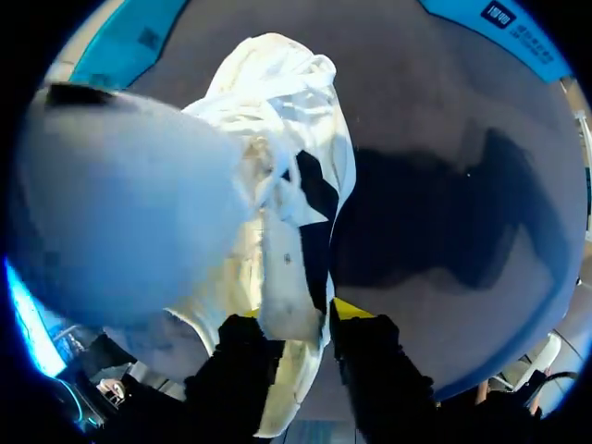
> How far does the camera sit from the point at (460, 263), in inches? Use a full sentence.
From the lens, the point at (460, 263) is about 6.0 in away.
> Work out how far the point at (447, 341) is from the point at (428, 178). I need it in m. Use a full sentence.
Measured point to point, the point at (447, 341) and the point at (428, 178) are 0.202 m apart.
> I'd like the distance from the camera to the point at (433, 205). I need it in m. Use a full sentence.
Relative to the camera, the point at (433, 205) sits at a depth of 0.148 m.
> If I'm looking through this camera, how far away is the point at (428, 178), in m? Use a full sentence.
The z-distance from the camera to the point at (428, 178) is 0.144 m.
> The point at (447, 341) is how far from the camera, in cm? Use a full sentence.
In this image, the depth of the point at (447, 341) is roughly 16.9 cm.
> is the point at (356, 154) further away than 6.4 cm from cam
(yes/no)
Yes
